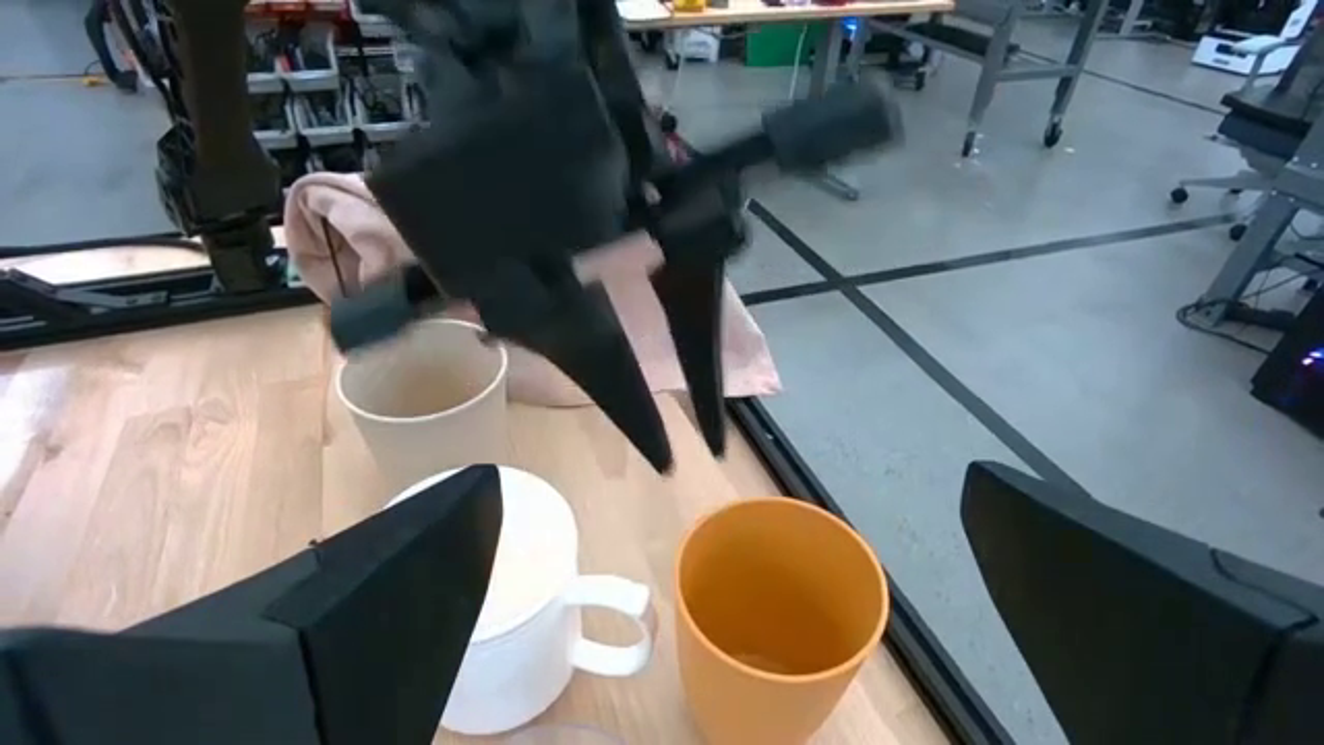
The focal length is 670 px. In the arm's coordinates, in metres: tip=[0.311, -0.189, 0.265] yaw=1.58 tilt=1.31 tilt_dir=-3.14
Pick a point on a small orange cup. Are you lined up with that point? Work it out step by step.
Small orange cup: pixel (785, 603)
Going straight down, the gripper lands: below the image
Offset right in the image ~ 0.047 m
Offset up in the image ~ 0.102 m
Image right, in the arm's axes = (cos(yaw), sin(yaw)) = (cos(1.58), sin(1.58)) = (-0.009, 1.000)
Image up, in the arm's axes = (-sin(yaw), cos(yaw)) = (-1.000, -0.009)
Move = offset right * image right + offset up * image up = 0.047 * (-0.009, 1.000) + 0.102 * (-1.000, -0.009) = (-0.102, 0.046) m
Goal = tip + move = (0.311, -0.189) + (-0.102, 0.046) = (0.209, -0.143) m
Length of the move = sqrt((-0.102)**2 + 0.046**2) = 0.112 m
Lined up (within 0.02 m)? 0.112 >= 0.02, so no
